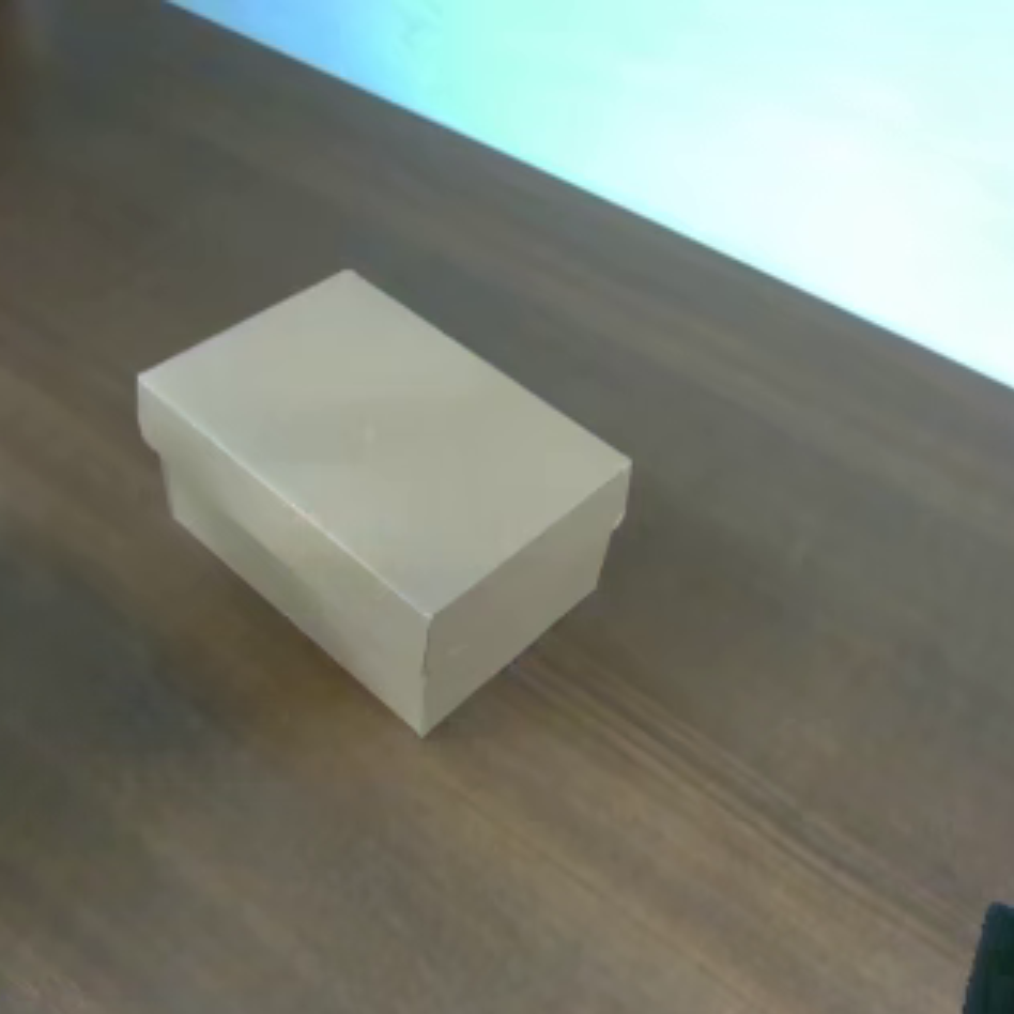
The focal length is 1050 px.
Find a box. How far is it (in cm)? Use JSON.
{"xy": [389, 486], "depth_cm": 46.4}
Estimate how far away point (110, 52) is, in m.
0.896
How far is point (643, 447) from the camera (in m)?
0.646
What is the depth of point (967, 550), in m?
0.619
